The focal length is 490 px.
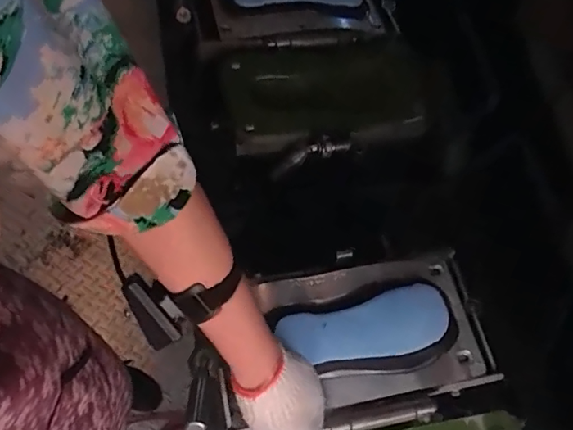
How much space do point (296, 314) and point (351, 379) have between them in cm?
10.4

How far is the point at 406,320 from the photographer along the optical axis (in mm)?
641

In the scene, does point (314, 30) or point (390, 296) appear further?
point (314, 30)

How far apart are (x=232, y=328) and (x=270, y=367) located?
2.26 inches

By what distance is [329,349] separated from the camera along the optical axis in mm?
603

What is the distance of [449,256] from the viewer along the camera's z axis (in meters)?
0.732

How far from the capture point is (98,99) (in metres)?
0.280

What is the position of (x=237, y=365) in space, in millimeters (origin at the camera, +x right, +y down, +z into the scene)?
(-45, 139, 447)

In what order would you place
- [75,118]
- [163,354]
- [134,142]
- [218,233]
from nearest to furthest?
[75,118] → [134,142] → [218,233] → [163,354]

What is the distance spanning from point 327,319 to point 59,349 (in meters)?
0.329

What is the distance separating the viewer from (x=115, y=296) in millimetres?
1399

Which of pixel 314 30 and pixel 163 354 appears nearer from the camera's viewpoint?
pixel 314 30

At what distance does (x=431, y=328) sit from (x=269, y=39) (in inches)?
20.72

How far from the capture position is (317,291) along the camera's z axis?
66.5 centimetres

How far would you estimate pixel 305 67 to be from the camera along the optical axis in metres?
0.834

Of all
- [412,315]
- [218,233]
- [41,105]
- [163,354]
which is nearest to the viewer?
[41,105]

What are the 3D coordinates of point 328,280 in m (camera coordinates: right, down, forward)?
(0.057, 0.089, 0.665)

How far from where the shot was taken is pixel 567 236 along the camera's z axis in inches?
29.90

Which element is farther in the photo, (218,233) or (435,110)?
(435,110)

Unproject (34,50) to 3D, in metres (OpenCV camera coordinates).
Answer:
(-0.116, -0.076, 0.221)

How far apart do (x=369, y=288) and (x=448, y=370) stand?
0.145 m

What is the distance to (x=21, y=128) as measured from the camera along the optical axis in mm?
235

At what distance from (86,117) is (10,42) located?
0.068 metres
